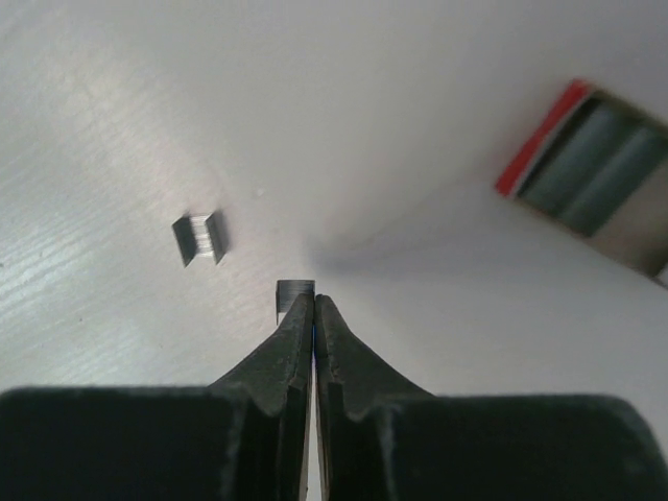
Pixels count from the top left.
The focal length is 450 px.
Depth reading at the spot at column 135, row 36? 13.5 centimetres.
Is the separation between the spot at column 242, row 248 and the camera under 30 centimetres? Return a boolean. True
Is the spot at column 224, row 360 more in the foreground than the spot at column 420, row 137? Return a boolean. False
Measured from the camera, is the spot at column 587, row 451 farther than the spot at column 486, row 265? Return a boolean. False
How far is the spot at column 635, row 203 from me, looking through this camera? 13.8 centimetres.
